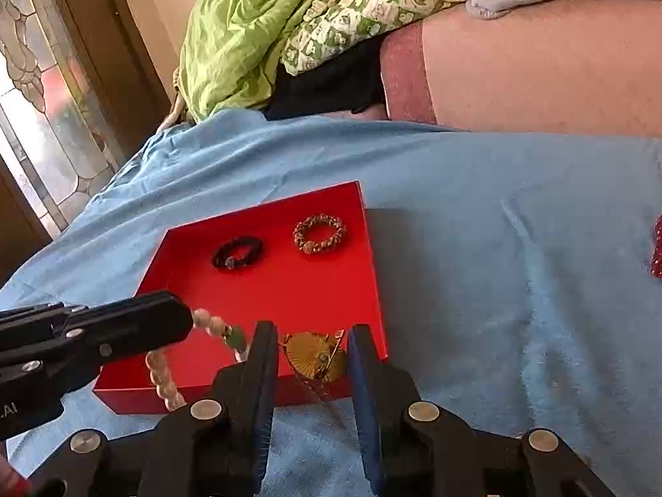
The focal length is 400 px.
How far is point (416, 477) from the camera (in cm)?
6.5
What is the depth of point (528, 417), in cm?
19.3
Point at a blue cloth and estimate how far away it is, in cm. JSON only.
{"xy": [526, 311], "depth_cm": 25.9}
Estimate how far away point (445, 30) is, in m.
0.523
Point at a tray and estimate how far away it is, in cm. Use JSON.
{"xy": [324, 293], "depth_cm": 34.5}
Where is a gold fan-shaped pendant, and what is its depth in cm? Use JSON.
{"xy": [317, 355], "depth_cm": 12.9}
